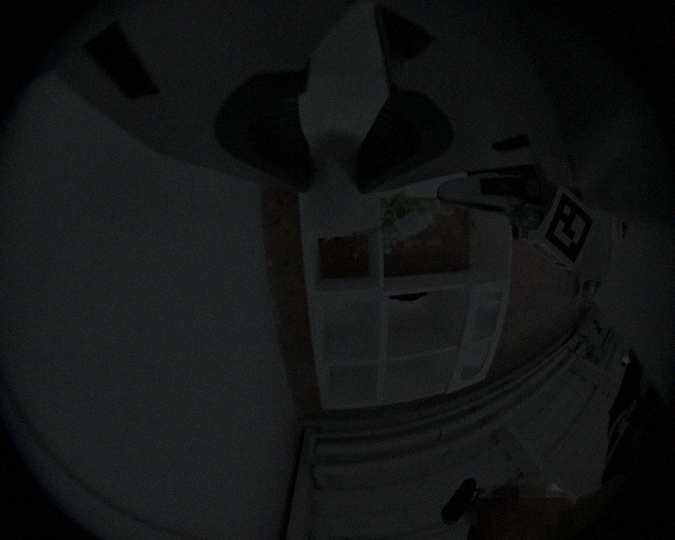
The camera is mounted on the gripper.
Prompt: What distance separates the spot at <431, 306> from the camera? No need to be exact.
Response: Close to 840 millimeters.

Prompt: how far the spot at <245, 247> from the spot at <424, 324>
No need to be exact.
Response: Roughly 1059 millimeters in a straight line.

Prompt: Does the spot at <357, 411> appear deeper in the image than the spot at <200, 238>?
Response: yes

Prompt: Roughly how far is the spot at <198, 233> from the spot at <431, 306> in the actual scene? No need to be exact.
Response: Around 1134 millimeters.

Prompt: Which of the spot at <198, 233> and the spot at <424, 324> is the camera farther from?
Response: That would be the spot at <424, 324>.

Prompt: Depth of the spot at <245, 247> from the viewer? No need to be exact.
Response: About 679 millimeters from the camera.

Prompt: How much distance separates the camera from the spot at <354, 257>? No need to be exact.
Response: I'd say 854 millimeters.

